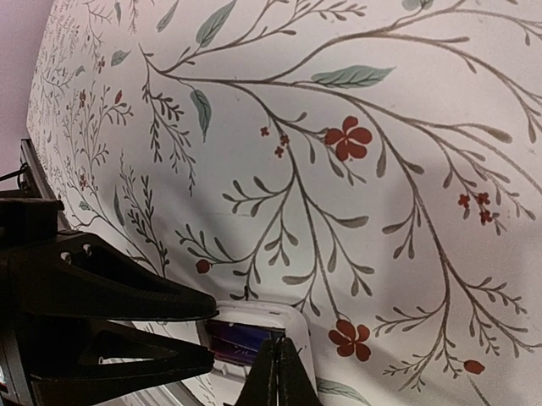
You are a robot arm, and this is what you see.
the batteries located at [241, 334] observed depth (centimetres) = 10.9
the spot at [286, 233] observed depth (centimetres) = 10.9
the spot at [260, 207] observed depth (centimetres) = 11.5
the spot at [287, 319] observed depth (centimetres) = 10.5
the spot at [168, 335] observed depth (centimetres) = 16.6
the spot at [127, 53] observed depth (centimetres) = 16.6
